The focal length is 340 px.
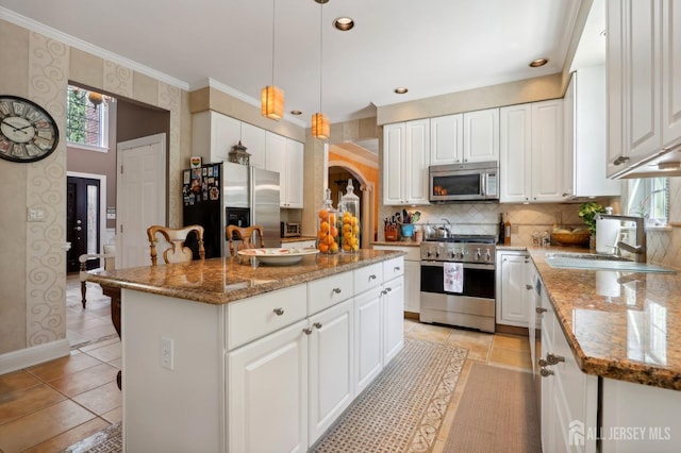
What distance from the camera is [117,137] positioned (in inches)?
173

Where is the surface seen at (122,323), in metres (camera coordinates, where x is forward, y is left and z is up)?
(1.42, 0.91, -0.41)

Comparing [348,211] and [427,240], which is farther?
[427,240]

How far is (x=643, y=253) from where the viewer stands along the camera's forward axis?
2.06 metres

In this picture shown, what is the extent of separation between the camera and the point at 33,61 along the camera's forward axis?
2.76m

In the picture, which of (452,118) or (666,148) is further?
(452,118)

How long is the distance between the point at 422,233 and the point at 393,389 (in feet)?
7.97

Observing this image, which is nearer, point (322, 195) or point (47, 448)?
point (47, 448)

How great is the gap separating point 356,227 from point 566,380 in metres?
1.65

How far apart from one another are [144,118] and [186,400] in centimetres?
387

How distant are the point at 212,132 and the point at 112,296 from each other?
2.52 meters

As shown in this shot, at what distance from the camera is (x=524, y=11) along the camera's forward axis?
2555mm

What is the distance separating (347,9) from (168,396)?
2.72m

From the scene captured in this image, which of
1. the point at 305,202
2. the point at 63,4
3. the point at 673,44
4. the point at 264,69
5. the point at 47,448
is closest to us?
the point at 673,44

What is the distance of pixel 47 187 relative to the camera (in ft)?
9.38

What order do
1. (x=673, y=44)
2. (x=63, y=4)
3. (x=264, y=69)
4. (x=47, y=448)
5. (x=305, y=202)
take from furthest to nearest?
1. (x=305, y=202)
2. (x=264, y=69)
3. (x=63, y=4)
4. (x=47, y=448)
5. (x=673, y=44)

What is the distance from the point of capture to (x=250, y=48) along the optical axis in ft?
10.3

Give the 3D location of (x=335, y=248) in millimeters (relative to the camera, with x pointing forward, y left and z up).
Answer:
(2293, 33, -148)

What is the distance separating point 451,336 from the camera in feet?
11.2

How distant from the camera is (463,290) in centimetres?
359

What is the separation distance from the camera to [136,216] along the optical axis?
4074 mm

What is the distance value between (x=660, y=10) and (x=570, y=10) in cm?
185

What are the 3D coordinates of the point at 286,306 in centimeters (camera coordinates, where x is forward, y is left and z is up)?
(144, 23, -34)
